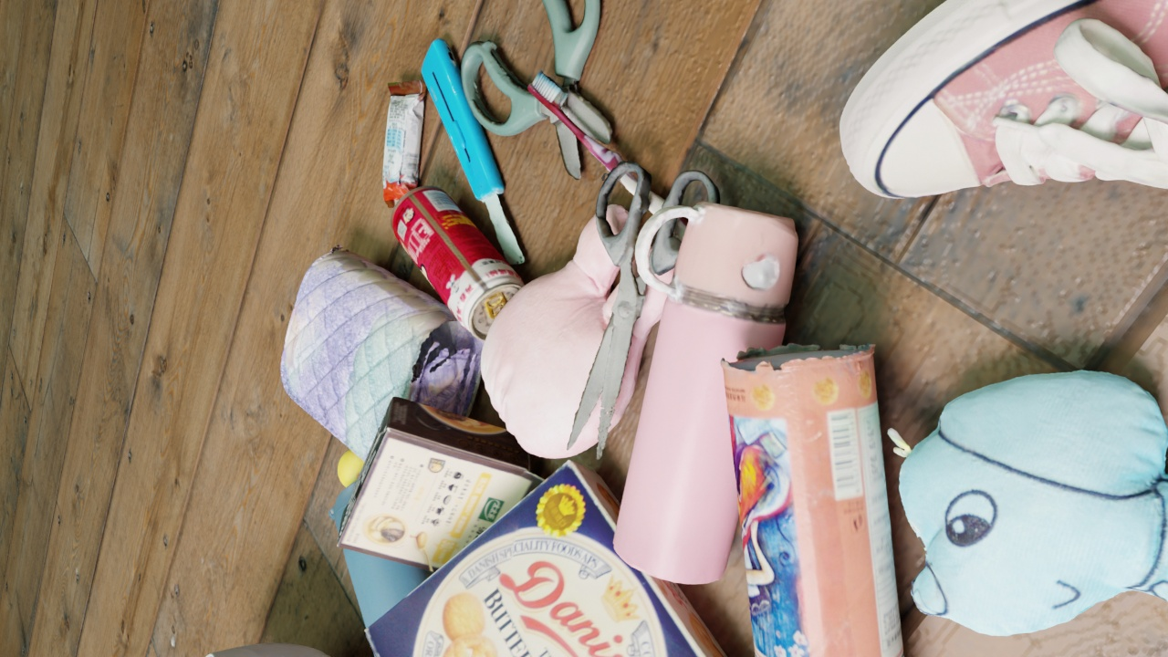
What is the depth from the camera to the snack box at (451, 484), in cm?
59.9
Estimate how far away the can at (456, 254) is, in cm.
61.6
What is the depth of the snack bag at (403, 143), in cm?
69.7
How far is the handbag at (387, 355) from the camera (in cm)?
68.3
